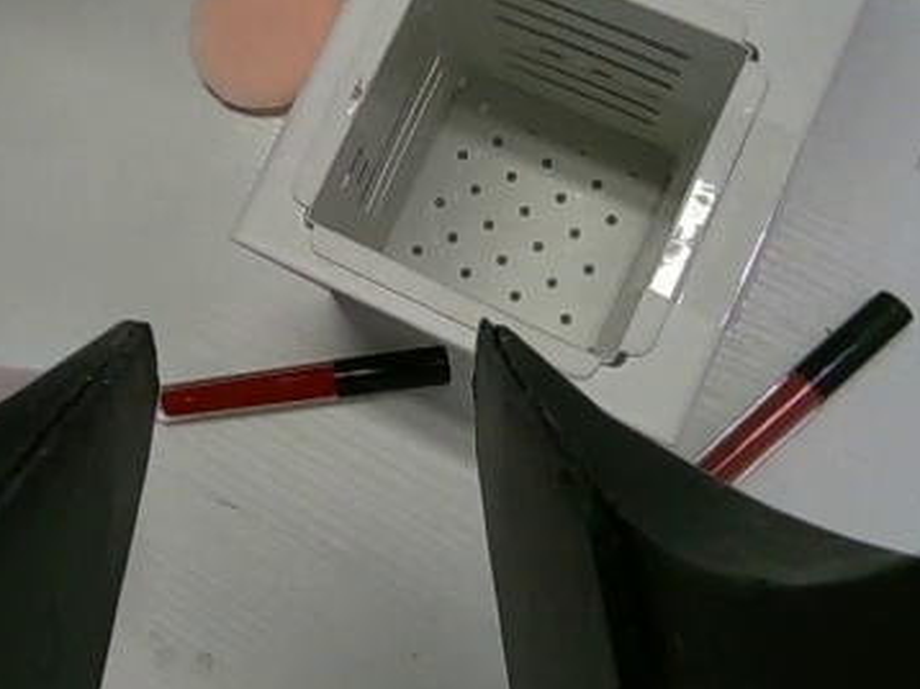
**Question:** To separate the red pencil-like tube at <864, 335> from the gripper, is it good advice to move the red pencil-like tube at <864, 335> toward the camera image's left?
**Answer:** No

**Question:** Which direction, right or left, would a camera pan that heads toward the red pencil-like tube at <864, 335>?
**Answer:** Right

